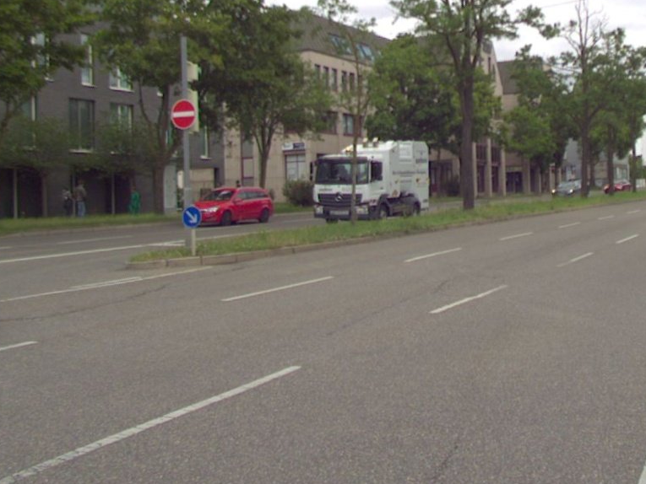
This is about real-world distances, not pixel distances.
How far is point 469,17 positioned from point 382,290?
57.0ft

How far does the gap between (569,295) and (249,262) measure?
728cm

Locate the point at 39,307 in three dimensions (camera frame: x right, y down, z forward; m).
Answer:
(-3.40, 0.75, 10.73)

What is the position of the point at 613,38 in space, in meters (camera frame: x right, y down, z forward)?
(21.06, -14.34, 58.43)

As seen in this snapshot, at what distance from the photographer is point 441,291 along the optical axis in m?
11.7

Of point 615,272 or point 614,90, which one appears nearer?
point 615,272

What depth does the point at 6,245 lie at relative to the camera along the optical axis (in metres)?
23.1

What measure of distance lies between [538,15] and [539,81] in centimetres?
1943

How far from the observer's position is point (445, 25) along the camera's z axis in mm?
27691

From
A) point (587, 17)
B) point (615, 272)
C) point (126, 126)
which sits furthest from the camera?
point (587, 17)

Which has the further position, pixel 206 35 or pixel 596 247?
pixel 206 35

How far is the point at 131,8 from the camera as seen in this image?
34164 millimetres

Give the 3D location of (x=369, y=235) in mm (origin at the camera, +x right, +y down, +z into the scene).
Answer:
(1240, -175, 21840)

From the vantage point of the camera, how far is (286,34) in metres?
37.8

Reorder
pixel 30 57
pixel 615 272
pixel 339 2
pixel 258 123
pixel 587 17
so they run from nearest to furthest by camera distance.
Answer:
pixel 615 272 < pixel 339 2 < pixel 30 57 < pixel 258 123 < pixel 587 17

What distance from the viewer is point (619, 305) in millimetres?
9949

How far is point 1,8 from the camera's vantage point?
24.3m

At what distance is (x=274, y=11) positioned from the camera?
35717mm

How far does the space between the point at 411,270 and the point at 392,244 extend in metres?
6.18

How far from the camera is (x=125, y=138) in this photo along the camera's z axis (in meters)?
42.5

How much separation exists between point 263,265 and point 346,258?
199 centimetres

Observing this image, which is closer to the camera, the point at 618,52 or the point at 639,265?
the point at 639,265

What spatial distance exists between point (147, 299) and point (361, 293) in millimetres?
2775
